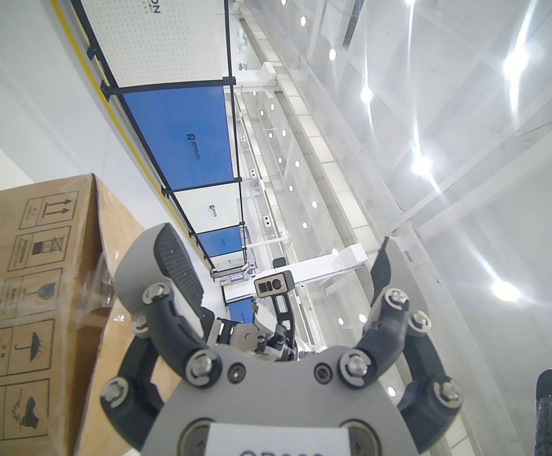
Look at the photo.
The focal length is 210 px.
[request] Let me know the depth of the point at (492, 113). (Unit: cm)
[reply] 487.2
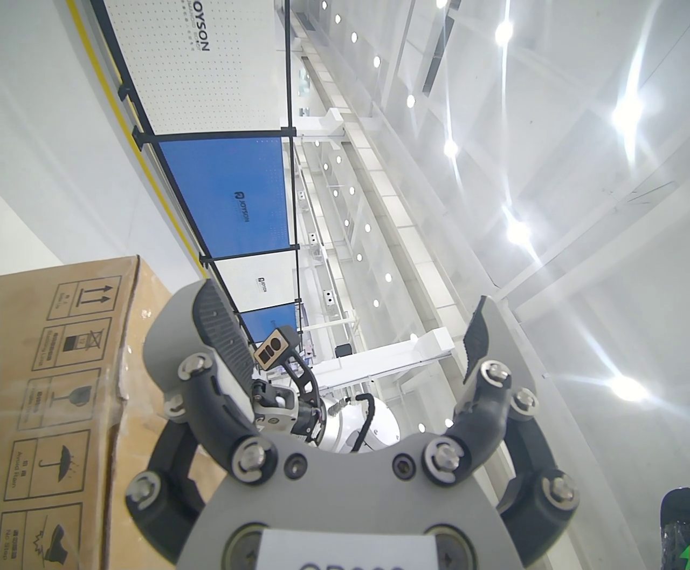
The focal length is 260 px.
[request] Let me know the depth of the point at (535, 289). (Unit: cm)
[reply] 709.1
